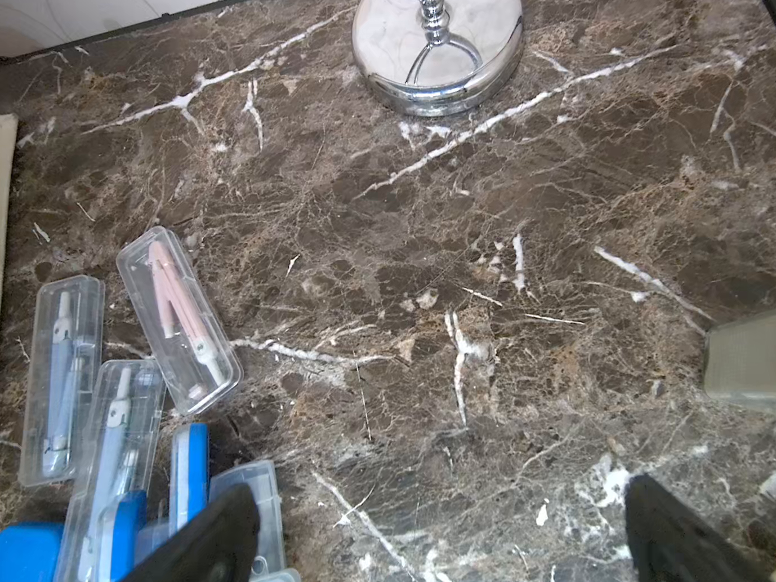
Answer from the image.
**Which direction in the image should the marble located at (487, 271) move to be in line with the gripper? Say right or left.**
left

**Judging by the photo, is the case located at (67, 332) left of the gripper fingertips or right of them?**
left

